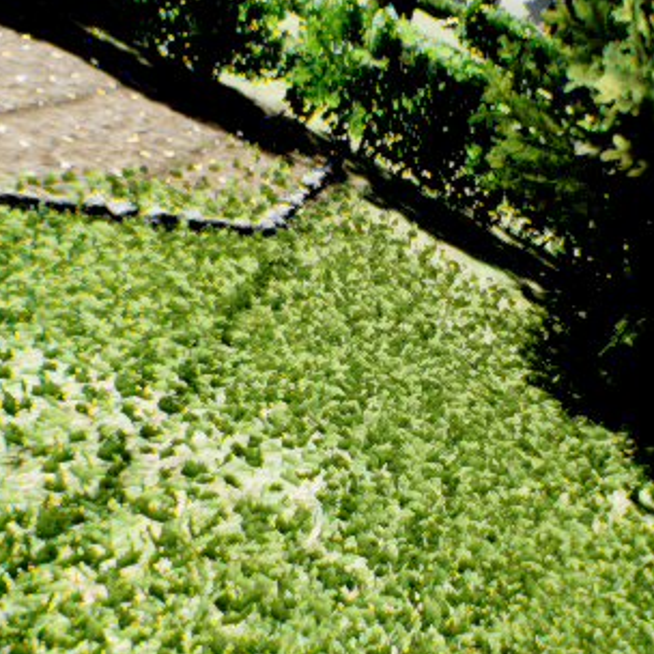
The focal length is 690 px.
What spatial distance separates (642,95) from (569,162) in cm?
93

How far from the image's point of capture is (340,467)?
4041 millimetres

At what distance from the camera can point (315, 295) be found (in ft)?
18.6

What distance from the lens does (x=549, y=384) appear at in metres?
6.03

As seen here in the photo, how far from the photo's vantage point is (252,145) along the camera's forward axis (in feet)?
27.7

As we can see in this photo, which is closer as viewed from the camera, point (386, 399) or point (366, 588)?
point (366, 588)

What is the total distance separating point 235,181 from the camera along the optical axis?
7137mm

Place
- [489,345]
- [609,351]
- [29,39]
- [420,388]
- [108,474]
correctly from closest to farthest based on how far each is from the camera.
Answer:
[108,474] < [420,388] < [489,345] < [609,351] < [29,39]

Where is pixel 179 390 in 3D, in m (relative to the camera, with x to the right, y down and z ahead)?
(-0.83, 0.38, 4.06)

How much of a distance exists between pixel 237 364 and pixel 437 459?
1.42 meters

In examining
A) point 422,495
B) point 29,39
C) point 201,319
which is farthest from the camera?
point 29,39

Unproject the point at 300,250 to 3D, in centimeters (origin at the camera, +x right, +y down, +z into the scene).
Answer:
(-21, -67, 636)

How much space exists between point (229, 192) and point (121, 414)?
12.0 feet

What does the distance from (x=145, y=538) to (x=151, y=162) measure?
457cm

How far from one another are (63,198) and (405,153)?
5.28 meters

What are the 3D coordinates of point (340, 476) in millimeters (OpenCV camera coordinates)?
(96, 872, 3931)

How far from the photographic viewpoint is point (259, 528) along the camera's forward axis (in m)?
3.38

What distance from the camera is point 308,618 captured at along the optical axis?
3.08 m

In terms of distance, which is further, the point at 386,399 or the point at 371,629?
the point at 386,399

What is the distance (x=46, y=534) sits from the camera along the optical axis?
9.68ft

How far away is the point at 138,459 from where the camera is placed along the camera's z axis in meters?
3.54

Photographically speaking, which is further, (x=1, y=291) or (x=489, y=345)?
(x=489, y=345)

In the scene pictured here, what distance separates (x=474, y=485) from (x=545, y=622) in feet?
3.36
